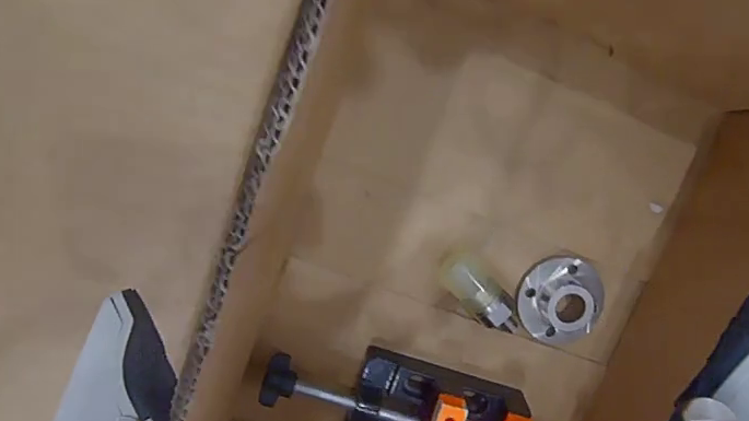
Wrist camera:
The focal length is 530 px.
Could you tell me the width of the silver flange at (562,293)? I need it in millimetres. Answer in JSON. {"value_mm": 55}
